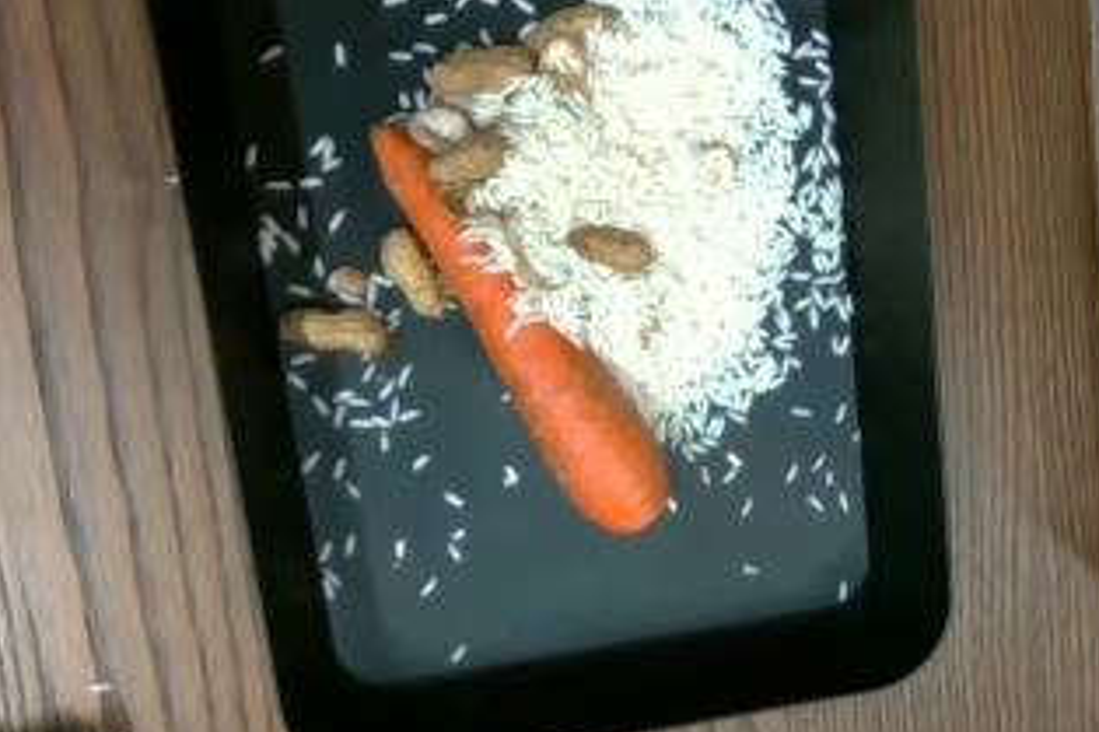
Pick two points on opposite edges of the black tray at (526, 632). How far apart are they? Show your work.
Real span ≈ 20.9 cm
Edge pixels: (199, 277), (925, 224)
Span in the image = √((925 − 199)² + (277 − 224)²) = 728 px
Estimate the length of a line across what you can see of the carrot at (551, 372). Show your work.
Real span ≈ 12.5 cm
Edge pixels: (401, 130), (646, 523)
Span in the image = √((646 − 401)² + (523 − 130)²) = 463 px
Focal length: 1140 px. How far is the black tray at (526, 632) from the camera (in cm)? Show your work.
Distance from the camera = focal length × real span / span in the image = 1140 × 20.9 / 728 = 32.7 cm
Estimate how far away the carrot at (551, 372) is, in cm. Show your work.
Distance from the camera = focal length × real span / span in the image = 1140 × 12.5 / 463 = 30.8 cm
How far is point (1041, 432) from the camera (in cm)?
36.3
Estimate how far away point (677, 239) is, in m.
0.319
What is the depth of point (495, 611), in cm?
34.2
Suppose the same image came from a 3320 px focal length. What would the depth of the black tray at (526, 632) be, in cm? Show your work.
Distance from the camera = focal length × real span / span in the image = 3320 × 20.9 / 728 = 95.3 cm
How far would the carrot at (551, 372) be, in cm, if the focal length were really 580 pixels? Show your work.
Distance from the camera = focal length × real span / span in the image = 580 × 12.5 / 463 = 15.7 cm
